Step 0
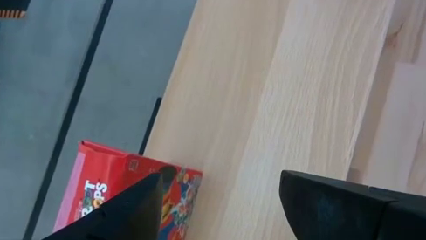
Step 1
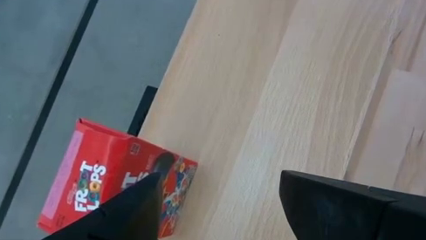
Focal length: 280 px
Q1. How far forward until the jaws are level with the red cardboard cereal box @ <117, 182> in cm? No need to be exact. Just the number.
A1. 5

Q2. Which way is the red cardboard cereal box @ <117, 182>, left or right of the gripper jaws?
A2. left

